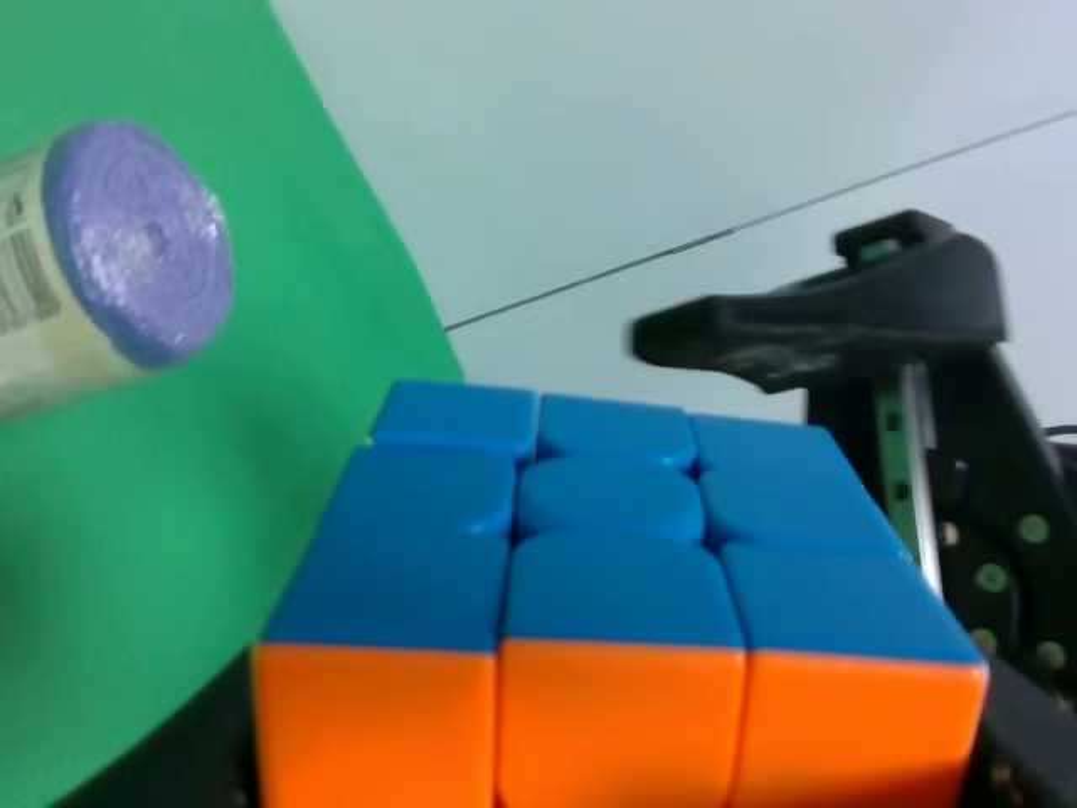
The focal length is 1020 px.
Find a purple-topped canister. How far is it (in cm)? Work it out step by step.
Position in the image: (113, 234)
Endpoints: (116, 122), (116, 381)
Size in the image = 381 − 122 = 259 px
Real size ≈ 6.5 cm
Depth = focal length × real size ÷ size in the image = 1020 × 6.5 ÷ 259 = 25.6 cm
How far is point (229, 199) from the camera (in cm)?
52.9
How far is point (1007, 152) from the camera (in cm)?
66.3
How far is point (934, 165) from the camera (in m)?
0.670
